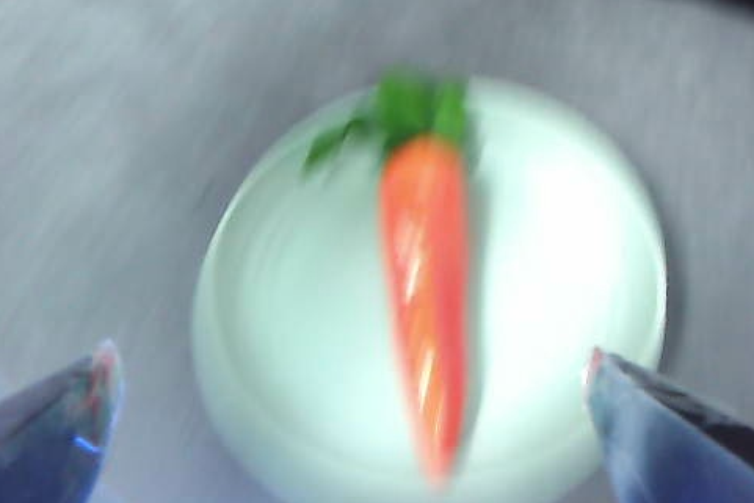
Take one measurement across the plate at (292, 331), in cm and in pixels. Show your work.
Physical size ~ 21.1 cm
Edge pixels: (193, 343), (666, 280)
Apparent size = sqrt((666 - 193)**2 + (343 - 280)**2) = 477 px
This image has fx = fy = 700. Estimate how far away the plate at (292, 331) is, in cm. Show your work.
Depth = focal length * physical size / apparent size = 700 * 21.1 / 477 = 31.0 cm
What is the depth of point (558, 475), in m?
0.09
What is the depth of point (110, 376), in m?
0.10
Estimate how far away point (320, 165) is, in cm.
35.8
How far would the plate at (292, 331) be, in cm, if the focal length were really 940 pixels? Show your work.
Depth = focal length * physical size / apparent size = 940 * 21.1 / 477 = 41.6 cm
